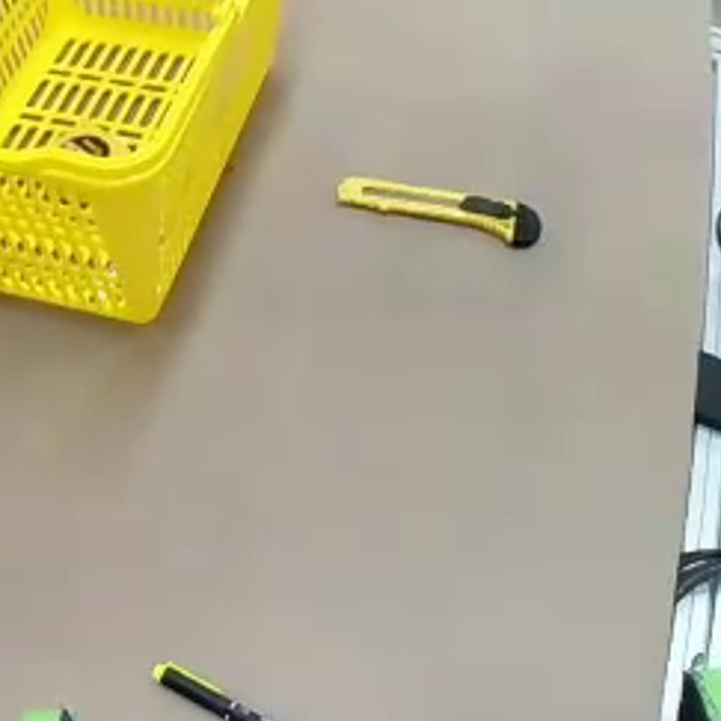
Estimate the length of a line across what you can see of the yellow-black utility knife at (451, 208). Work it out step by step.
Real size ≈ 14.5 cm
Opposite edges: (343, 182), (542, 231)
Apparent size = √((542 - 343)² + (231 - 182)²) = 205 px
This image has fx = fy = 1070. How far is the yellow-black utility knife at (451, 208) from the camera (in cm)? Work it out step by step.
Depth = focal length × real size / apparent size = 1070 × 14.5 / 205 = 75.7 cm
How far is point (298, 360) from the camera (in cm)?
68.7
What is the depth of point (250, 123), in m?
0.802
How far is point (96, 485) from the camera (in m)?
0.638
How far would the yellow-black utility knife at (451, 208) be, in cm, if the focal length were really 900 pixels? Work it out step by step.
Depth = focal length × real size / apparent size = 900 × 14.5 / 205 = 63.7 cm
